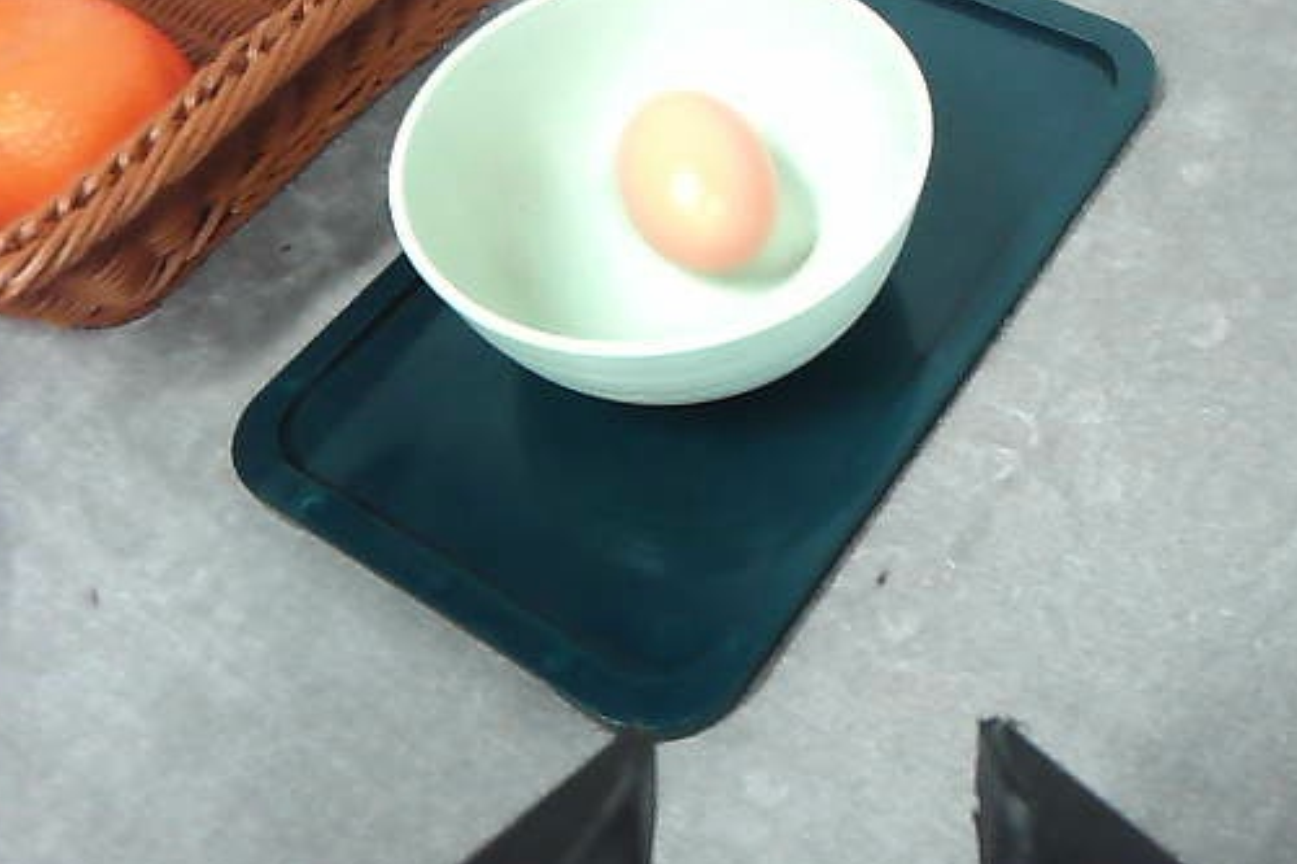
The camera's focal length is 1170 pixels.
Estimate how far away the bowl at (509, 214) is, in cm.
29.3
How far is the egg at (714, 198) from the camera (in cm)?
31.6
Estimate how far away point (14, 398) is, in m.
0.344
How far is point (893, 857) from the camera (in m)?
0.263
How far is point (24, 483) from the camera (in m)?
0.329
